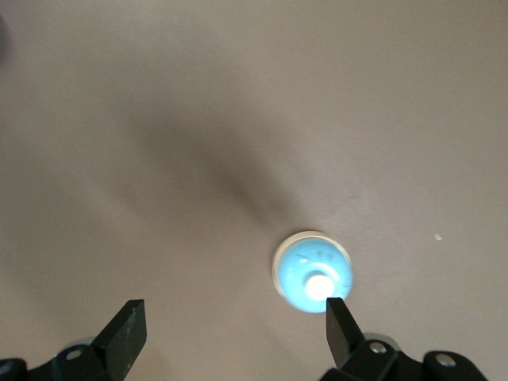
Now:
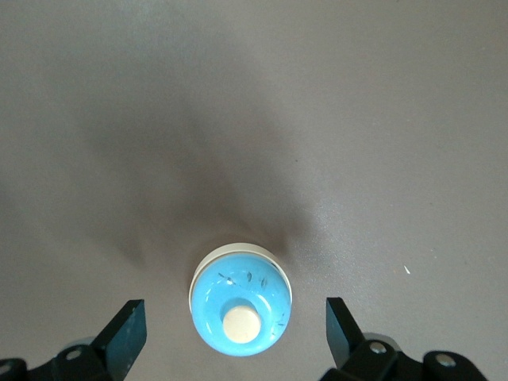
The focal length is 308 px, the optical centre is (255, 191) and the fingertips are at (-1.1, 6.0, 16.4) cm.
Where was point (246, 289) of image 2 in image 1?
[319, 263]
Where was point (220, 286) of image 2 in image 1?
[300, 263]
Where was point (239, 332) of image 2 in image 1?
[318, 294]
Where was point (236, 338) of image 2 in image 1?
[316, 298]
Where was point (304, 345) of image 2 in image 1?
[363, 304]
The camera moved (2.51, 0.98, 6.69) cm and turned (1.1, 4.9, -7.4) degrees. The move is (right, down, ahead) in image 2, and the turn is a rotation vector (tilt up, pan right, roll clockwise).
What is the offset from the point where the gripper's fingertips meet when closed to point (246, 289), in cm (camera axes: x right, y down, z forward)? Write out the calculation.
In image 1: (319, 263)
Lens distortion: small
With the camera's turn undone = (319, 263) rotated by (-1.1, -4.9, 7.4) degrees = (282, 274)
Parallax in x = 282 - 246 = 36 px
Pixels from centre = 282 - 255 = 27 px
Depth = (focal length × move right - pixels from centre × move ahead) / parallax = (308 × 2.51 - 27 × 6.69) / 36 = (773.08 - 180.63) / 36 = 592.45 / 36 = 16.5 cm
Right of the camera = (x - centre x) × depth / focal length = (246 - 255) × 16.5 / 308 = -0.5 cm
Down from the camera = (y - centre y) × depth / focal length = (289 - 191) × 16.5 / 308 = 5.2 cm
From the fingertips = (right, down, depth) - fingertips = (-0.5, 5.2, 16.5) - (-1.1, 6.0, 16.4) = (0.6, -0.8, 0.1) cm
Between the fingers? yes
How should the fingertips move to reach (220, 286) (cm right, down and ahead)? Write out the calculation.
In image 1: (300, 263)
Lens distortion: small
With the camera's turn undone = (300, 263) rotated by (-1.1, -4.9, 7.4) degrees = (264, 272)
Parallax in x = 264 - 220 = 44 px
Pixels from centre = 264 - 255 = 9 px
Depth = (focal length × move right - pixels from centre × move ahead) / parallax = (308 × 2.51 - 9 × 6.69) / 44 = (773.08 - 60.21) / 44 = 712.87 / 44 = 16.2 cm
Right of the camera = (x - centre x) × depth / focal length = (220 - 255) × 16.2 / 308 = -1.8 cm
Down from the camera = (y - centre y) × depth / focal length = (286 - 191) × 16.2 / 308 = 5.0 cm
From the fingertips = (right, down, depth) - fingertips = (-1.8, 5.0, 16.2) - (-1.1, 6.0, 16.4) = (-0.7, -1.0, -0.2) cm
Between the fingers? maybe
